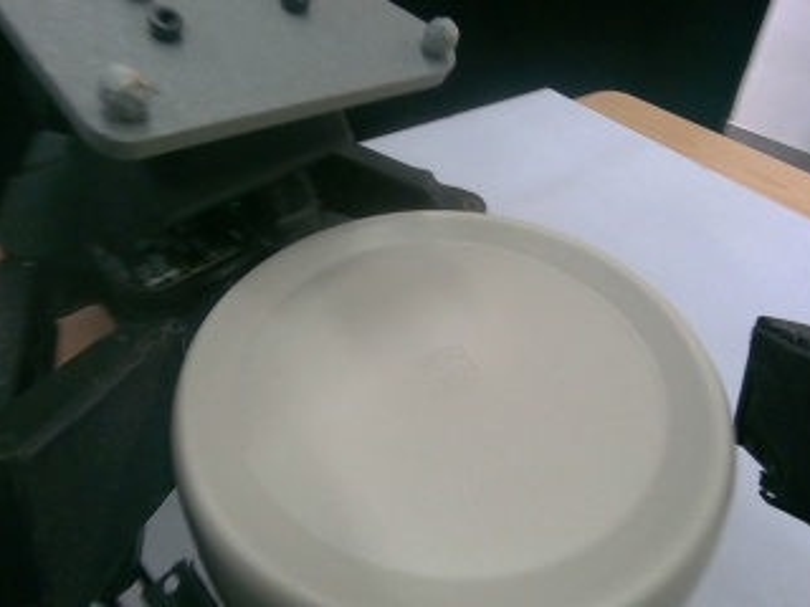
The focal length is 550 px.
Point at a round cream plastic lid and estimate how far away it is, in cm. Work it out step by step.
Pixel: (454, 436)
Edge pixels: (175, 409), (727, 409)
Span in the image = 727 - 175 = 552 px
Real span ≈ 7.4 cm
Depth = focal length × real span / span in the image = 550 × 7.4 / 552 = 7.4 cm
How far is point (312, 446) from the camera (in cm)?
7.0
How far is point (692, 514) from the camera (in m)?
0.064
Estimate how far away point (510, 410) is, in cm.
7.5
